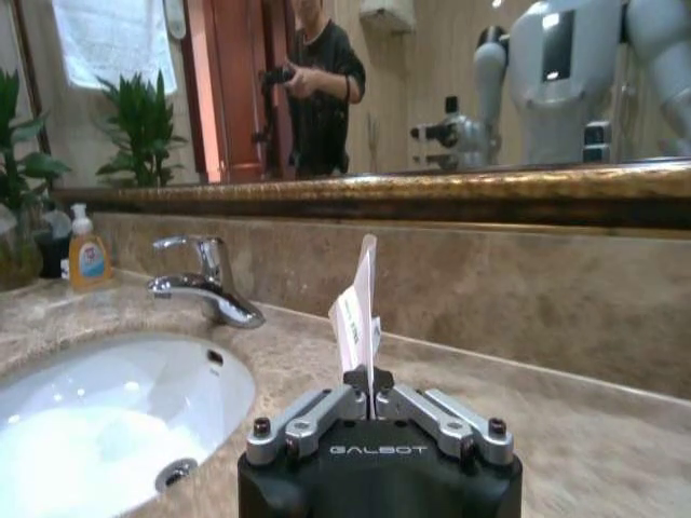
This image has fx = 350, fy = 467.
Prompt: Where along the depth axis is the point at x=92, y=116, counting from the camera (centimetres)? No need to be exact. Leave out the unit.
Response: 127

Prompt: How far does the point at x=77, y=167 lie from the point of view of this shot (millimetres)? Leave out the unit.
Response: 1250

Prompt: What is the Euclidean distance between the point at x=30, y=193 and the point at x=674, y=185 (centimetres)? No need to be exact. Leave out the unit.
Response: 134

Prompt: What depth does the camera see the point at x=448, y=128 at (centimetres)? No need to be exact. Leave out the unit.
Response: 106

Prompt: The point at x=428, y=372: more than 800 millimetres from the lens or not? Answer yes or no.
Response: no

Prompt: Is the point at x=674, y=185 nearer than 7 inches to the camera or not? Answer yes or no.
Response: no

